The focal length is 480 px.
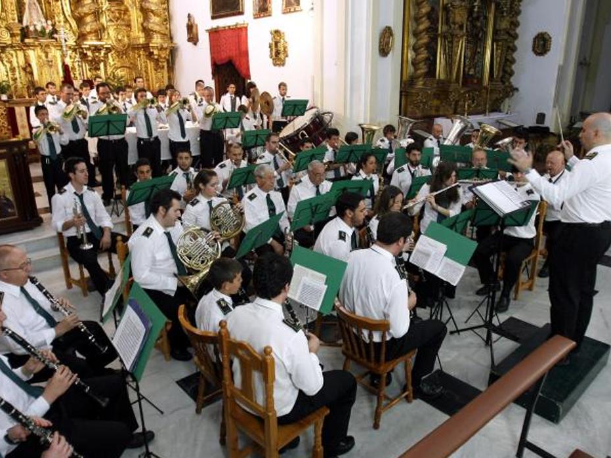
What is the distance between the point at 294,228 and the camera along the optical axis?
5.08 m

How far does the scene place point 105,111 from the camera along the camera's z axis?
8223 millimetres

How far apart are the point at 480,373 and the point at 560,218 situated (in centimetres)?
154

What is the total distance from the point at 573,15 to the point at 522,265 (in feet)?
36.5

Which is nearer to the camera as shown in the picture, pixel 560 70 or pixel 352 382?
pixel 352 382

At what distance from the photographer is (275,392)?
280cm

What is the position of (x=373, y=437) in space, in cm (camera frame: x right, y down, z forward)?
(51, 157, 358)

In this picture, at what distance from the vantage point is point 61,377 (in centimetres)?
265

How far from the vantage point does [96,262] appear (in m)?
5.36

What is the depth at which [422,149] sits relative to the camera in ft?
26.3

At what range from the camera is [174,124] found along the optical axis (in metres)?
9.10

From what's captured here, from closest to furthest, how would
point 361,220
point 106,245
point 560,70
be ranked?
point 361,220 < point 106,245 < point 560,70

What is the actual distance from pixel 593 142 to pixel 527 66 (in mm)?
12040

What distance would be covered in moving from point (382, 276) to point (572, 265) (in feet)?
5.71

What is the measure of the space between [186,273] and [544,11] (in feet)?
44.4

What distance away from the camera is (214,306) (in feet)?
10.9

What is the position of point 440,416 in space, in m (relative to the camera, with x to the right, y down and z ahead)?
(1.07, 1.49, 3.81)

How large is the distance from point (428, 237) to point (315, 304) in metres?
1.20

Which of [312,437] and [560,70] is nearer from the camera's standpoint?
[312,437]

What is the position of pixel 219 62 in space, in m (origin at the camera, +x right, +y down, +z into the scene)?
(-2.49, -4.82, 13.83)

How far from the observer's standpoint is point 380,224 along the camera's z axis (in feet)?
11.3

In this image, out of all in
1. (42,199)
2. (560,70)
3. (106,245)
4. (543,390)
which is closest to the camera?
(543,390)

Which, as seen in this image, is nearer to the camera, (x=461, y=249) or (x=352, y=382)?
(x=352, y=382)
